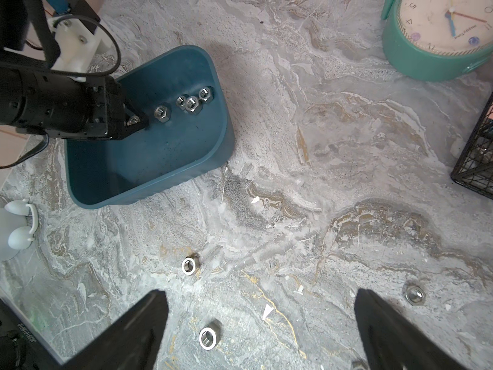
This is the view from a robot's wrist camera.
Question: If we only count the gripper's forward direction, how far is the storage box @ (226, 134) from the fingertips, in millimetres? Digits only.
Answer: 190

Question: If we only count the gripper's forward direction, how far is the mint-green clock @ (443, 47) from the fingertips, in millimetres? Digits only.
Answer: 216

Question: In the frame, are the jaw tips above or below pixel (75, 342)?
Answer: above

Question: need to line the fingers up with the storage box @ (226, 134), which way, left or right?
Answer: left

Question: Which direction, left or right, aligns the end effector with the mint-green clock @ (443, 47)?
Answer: right

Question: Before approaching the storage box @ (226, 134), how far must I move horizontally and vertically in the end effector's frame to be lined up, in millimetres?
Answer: left by 47 / up by 23

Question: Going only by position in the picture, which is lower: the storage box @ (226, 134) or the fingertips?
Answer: the fingertips

